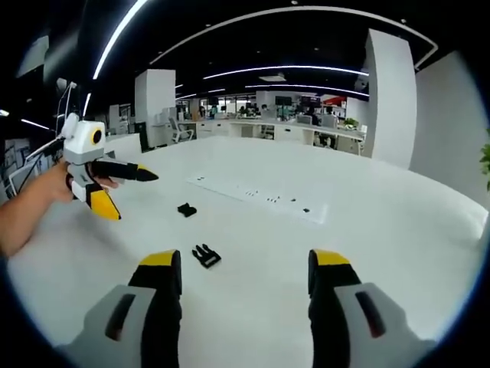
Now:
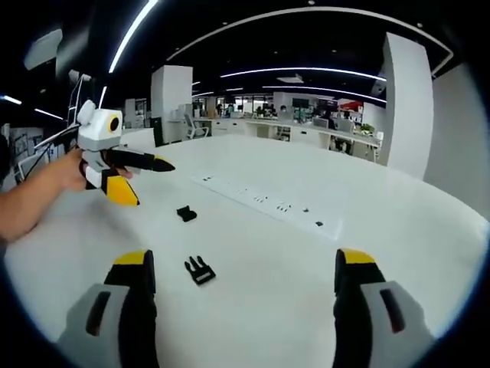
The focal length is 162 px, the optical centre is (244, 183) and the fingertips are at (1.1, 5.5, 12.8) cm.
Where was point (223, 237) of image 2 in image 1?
[223, 227]
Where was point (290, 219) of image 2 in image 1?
[281, 209]
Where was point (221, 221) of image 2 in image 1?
[219, 214]
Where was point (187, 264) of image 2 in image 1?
[194, 251]
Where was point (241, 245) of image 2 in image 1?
[240, 232]
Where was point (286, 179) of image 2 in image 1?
[274, 174]
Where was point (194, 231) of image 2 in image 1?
[196, 224]
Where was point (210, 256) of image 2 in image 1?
[214, 243]
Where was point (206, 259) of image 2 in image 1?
[211, 246]
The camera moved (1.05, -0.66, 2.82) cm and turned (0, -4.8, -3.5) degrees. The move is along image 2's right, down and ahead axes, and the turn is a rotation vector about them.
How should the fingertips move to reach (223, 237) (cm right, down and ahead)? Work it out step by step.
In image 1: (223, 227)
Lens distortion: small
Corrected for the turn = (223, 227) rotated by (0, 4.8, 3.5) degrees = (234, 226)
Shift in x = 234 − 223 = 11 px
Pixels from centre = 234 − 244 = -10 px
Depth = (focal length × move right − pixels from centre × move ahead) ÷ shift = (162 × 1.05 − (-10) × 2.82) ÷ 11 = (170.1 − (-28.2)) ÷ 11 = 198.3 ÷ 11 = 18.0 cm
Right of the camera ≈ -2.5 cm
Down from the camera ≈ 6.3 cm
From the fingertips = (right, down, depth) − fingertips = (-2.5, 6.3, 18.0) − (1.1, 5.5, 12.8) = (-3.6, 0.8, 5.2) cm
Between the fingers? no
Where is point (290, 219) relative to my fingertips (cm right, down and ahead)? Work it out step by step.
In image 1: (281, 209)
Lens distortion: small
Corrected for the turn = (281, 209) rotated by (0, 4.8, 3.5) degrees = (294, 212)
Shift in y = 212 − 219 = -7 px, too small to triangulate
Estimated depth ≈ 21.5 cm
Right of the camera ≈ 6.4 cm
Down from the camera ≈ 5.1 cm
From the fingertips = (right, down, depth) − fingertips = (6.4, 5.1, 21.5) − (1.1, 5.5, 12.8) = (5.3, -0.4, 8.7) cm
Between the fingers? no
